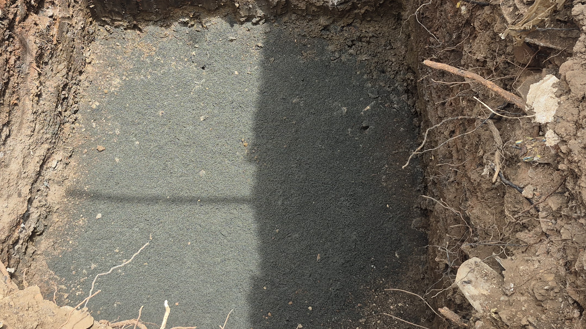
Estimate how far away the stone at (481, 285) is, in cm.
195.4
